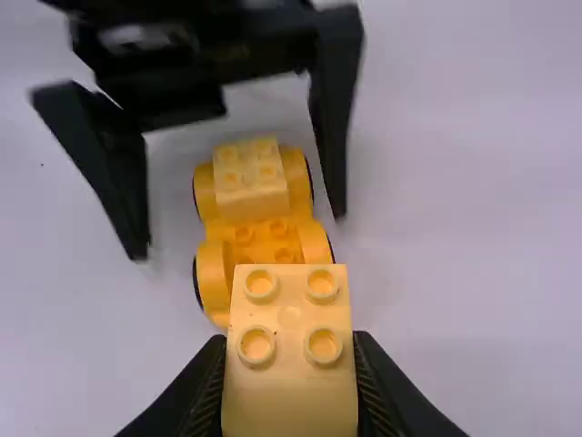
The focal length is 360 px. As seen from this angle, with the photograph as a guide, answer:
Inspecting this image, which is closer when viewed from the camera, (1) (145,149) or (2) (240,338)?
(2) (240,338)

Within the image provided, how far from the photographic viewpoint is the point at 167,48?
0.154 m

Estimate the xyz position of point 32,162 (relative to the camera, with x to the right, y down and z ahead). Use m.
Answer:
(-0.169, -0.039, 0.230)

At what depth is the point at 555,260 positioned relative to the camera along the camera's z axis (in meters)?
0.171

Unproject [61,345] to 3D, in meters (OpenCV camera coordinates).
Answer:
(-0.106, 0.056, 0.162)

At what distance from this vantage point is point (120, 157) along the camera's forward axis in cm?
15.9

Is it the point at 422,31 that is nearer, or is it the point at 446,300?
the point at 446,300

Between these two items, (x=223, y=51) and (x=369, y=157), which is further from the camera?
(x=369, y=157)

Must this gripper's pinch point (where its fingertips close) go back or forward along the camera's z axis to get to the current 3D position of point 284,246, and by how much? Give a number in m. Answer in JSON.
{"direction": "forward", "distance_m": 0.063}

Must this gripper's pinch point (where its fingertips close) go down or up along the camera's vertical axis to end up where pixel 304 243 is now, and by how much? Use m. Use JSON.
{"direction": "up", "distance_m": 0.026}

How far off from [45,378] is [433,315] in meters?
0.174

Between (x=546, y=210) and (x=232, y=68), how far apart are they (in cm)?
17.5

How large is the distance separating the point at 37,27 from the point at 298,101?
275 mm

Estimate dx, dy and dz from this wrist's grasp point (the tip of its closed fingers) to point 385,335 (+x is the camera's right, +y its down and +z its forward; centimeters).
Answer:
(4.0, 1.5, 6.1)

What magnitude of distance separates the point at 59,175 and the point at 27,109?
0.084 m

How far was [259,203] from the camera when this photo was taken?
0.159 m

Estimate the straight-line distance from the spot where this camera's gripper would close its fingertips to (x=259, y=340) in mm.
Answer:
12

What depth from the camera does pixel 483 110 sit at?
0.765 ft

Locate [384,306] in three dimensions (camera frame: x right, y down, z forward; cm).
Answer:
(4.2, 3.8, 16.3)

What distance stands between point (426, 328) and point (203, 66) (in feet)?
0.494

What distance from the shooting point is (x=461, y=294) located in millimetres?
164

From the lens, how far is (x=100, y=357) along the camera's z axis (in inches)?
6.22

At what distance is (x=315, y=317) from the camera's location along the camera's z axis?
9.3cm

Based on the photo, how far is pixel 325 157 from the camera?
0.159m

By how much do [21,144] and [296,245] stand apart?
0.215 meters

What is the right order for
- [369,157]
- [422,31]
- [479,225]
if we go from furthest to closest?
[422,31]
[369,157]
[479,225]

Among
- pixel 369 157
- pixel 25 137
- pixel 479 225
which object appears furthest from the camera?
pixel 25 137
